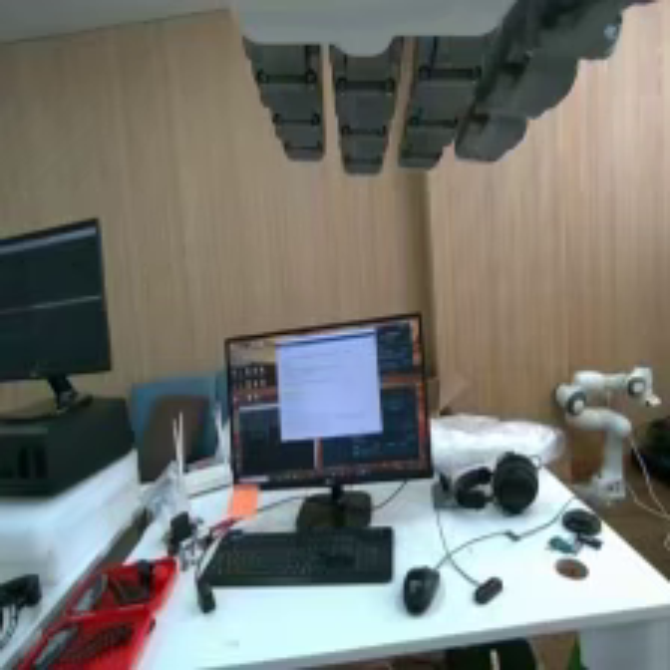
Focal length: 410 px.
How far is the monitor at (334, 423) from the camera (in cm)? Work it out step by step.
Real size ≈ 53.0 cm
Edge pixels: (232, 431), (426, 416)
Size in pixels = √((426 - 232)² + (431 - 416)²) = 195 px
Depth = focal length × real size / size in pixels = 410 × 53.0 / 195 = 111.4 cm
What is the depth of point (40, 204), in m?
2.66
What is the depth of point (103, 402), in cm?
129.5
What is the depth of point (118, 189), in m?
2.66
